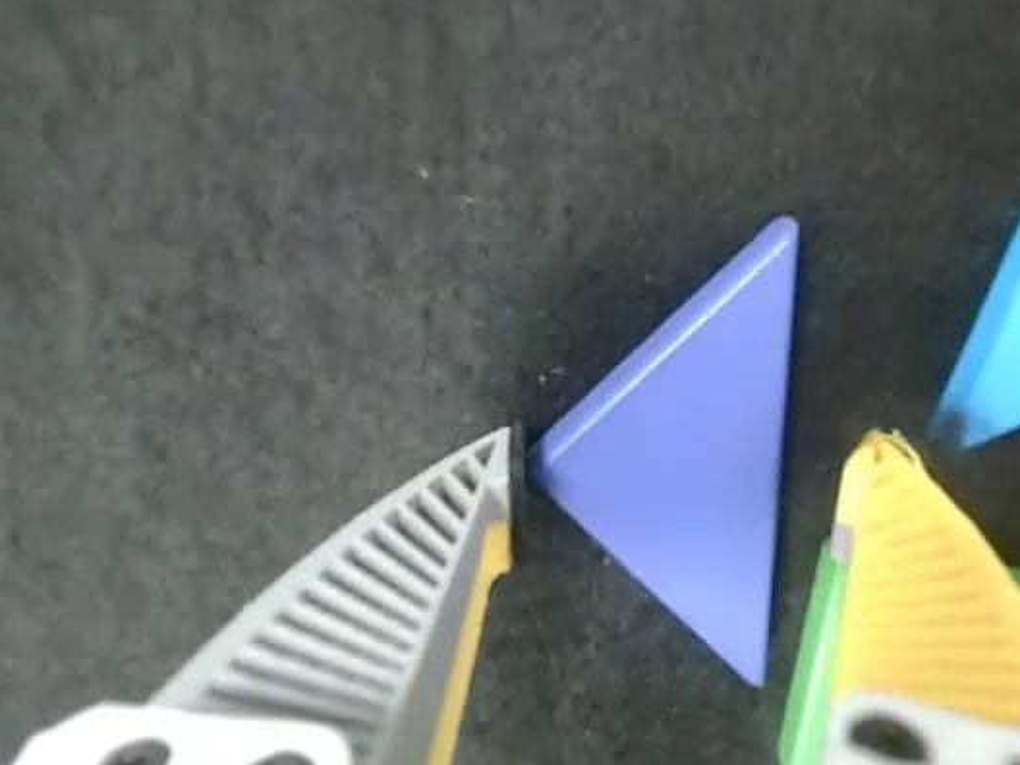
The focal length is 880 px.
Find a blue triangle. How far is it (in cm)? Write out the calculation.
Location: (663, 464)
Opposite edges: (547, 434), (782, 451)
Apparent size = √((782 - 547)² + (451 - 434)²) = 236 px
True size ≈ 3.1 cm
Depth = focal length · true size / apparent size = 880 · 3.1 / 236 = 11.6 cm
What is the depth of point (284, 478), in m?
0.13
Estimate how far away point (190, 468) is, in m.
0.13
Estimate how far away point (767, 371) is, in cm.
11.2
